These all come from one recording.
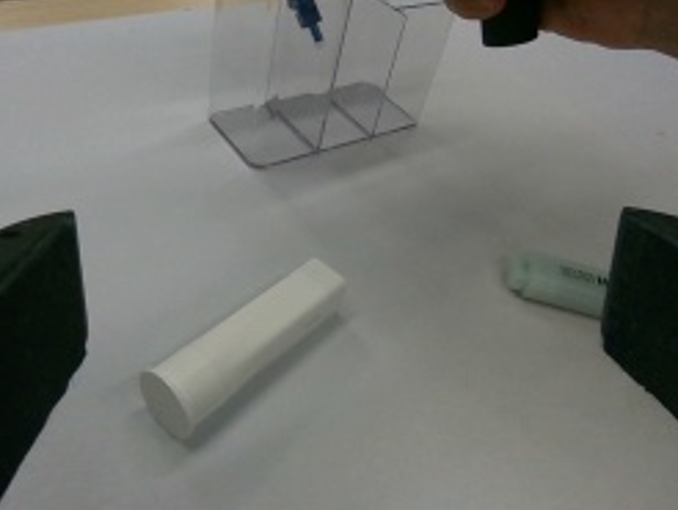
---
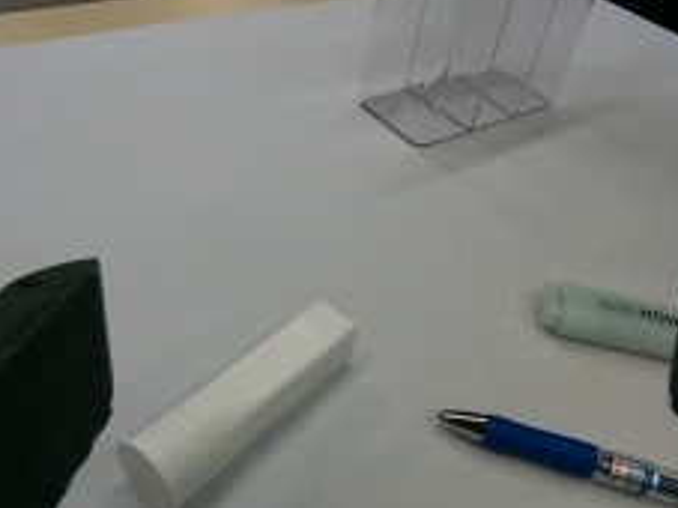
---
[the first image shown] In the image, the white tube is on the left.
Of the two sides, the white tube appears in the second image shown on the left.
